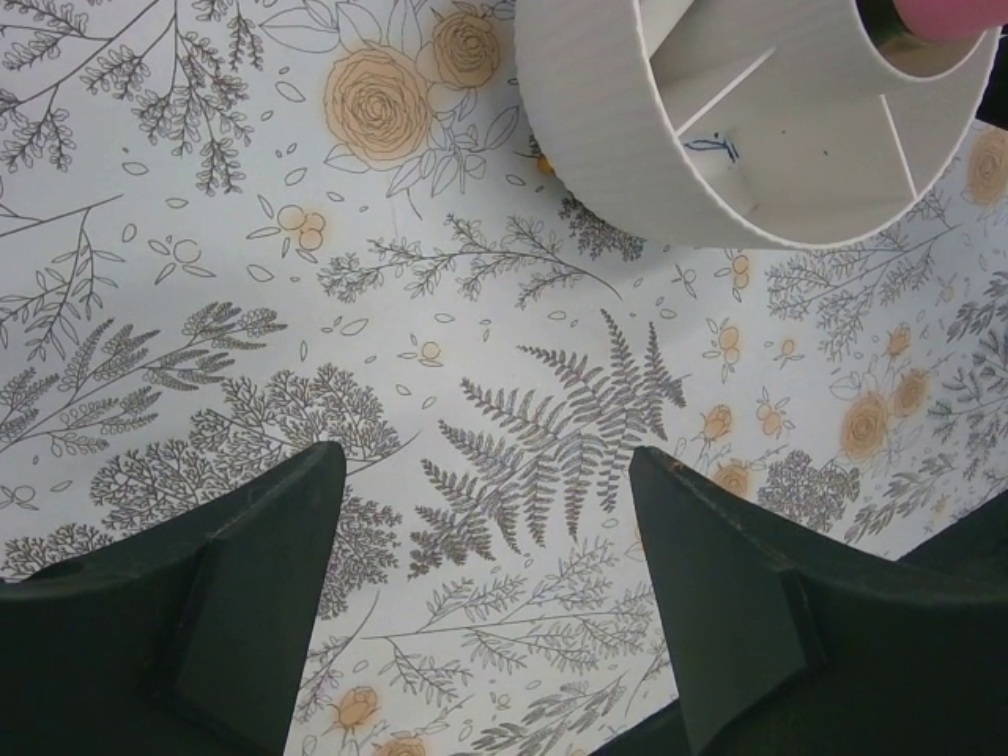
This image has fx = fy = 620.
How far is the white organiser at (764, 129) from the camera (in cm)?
20.9
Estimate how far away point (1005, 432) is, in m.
0.43
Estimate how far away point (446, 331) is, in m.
0.25
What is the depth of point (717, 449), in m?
0.32
